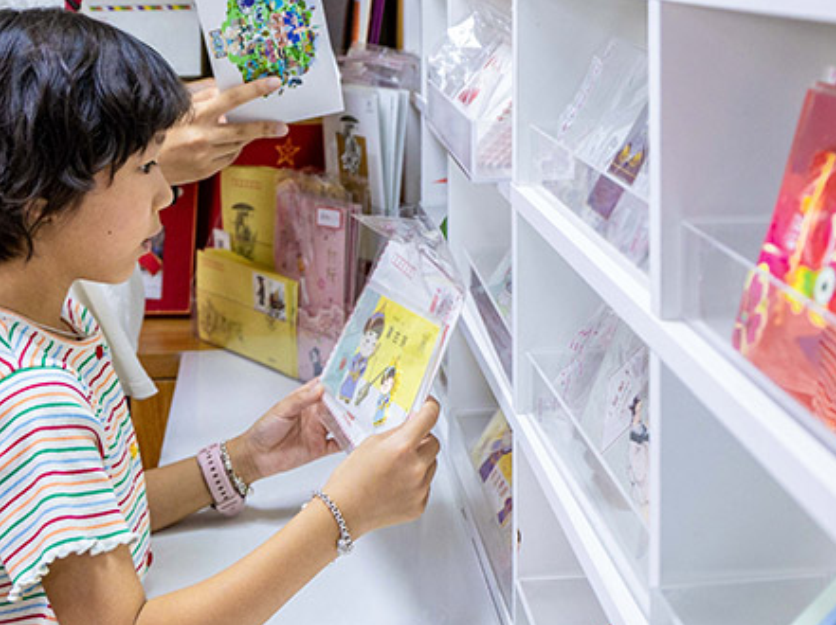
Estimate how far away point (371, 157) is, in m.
2.057
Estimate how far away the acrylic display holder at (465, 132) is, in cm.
132.4
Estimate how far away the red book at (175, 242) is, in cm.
260.2
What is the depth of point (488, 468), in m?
1.501
